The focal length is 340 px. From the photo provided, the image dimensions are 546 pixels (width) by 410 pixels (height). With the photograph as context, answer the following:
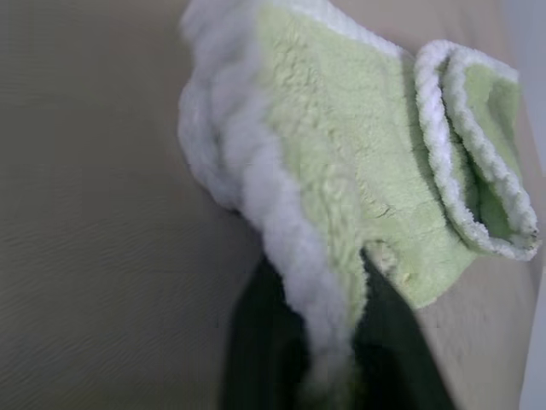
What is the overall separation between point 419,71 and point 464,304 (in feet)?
0.43

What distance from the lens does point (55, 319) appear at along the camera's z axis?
6.6cm

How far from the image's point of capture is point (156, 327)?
7.8 cm

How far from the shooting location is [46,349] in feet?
0.21

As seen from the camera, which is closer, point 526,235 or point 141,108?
point 141,108

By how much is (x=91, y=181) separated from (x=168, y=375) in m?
0.05

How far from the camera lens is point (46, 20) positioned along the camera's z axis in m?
0.07

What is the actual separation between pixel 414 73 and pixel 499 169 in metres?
0.06

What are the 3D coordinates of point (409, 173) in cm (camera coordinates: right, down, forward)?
(5.3, -1.3, 13.1)

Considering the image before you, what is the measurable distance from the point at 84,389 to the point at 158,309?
0.068ft

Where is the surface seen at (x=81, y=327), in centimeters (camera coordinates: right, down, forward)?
(-4.0, 2.5, 6.9)

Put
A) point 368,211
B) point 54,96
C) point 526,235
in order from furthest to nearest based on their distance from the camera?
1. point 526,235
2. point 368,211
3. point 54,96

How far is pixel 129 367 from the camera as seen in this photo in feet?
0.24

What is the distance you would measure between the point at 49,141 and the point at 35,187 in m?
0.01

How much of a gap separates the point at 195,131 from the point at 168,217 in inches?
0.88

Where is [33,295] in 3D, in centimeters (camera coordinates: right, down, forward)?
(-4.6, 1.7, 6.3)

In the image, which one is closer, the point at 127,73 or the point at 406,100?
the point at 127,73

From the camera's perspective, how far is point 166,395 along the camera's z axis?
0.255ft

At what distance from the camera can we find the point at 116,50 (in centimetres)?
8.1

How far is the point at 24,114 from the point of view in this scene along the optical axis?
67 millimetres

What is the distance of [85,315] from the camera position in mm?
70

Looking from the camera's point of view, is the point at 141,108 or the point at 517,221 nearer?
the point at 141,108

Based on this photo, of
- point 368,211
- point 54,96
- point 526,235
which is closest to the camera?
point 54,96
